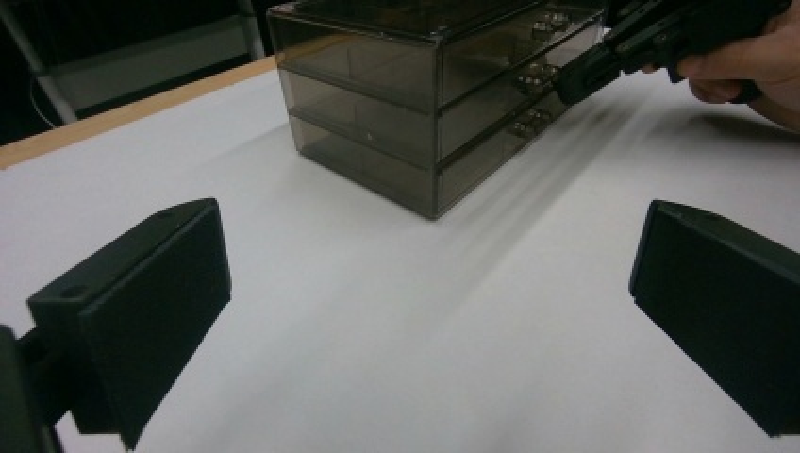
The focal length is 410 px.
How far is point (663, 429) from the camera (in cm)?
15.5
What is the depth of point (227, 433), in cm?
16.1
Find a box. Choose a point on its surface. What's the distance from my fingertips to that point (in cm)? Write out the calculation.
Where the fingertips would meet: at (418, 208), depth ≈ 10.8 cm
Box: at (417, 78), depth ≈ 20.1 cm
Forward = object depth - fingertip depth = 20.1 - 10.8 = 9.3 cm
Right of the fingertips ≈ 0.4 cm
Down from the fingertips ≈ -6.8 cm
Straight-line distance = √(forward² + right² + down²) = √(9.3² + 0.4² + (-6.8)²) = 11.5 cm
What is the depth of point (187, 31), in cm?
164.9
